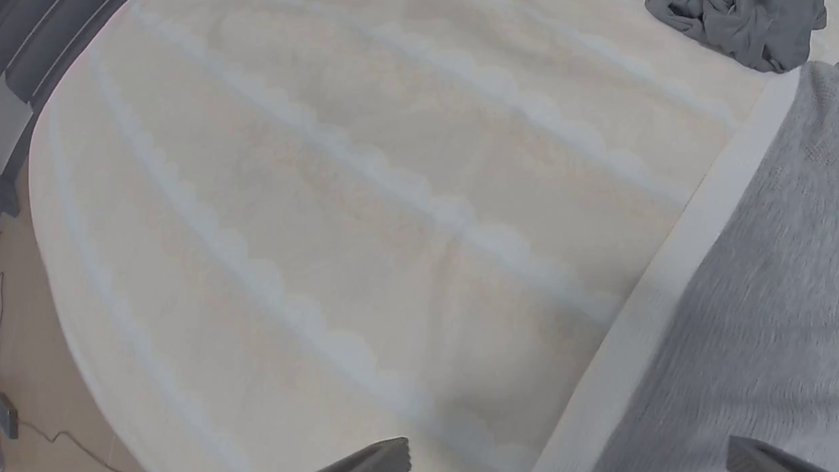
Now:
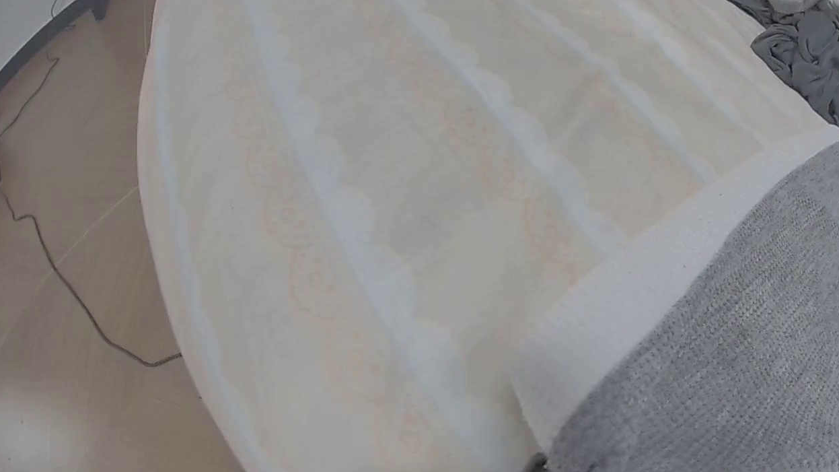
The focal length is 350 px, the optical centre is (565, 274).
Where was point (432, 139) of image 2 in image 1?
[339, 443]
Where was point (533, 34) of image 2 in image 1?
[366, 216]
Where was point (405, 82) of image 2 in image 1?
[282, 382]
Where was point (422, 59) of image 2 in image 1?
[280, 339]
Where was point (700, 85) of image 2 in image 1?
[586, 151]
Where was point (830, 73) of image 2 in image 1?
[754, 13]
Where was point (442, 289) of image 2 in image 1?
out of view
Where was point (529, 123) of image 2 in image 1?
[407, 377]
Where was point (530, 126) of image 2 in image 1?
[410, 380]
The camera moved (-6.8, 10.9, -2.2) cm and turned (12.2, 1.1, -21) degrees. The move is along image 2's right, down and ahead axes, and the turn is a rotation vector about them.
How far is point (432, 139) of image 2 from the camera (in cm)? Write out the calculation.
Same point in image 1: (339, 443)
Lens distortion: too large to triangulate
Depth ~ 12.9 cm
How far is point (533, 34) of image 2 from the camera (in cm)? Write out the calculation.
Same point in image 1: (366, 216)
Lens distortion: too large to triangulate
Depth ~ 17.6 cm
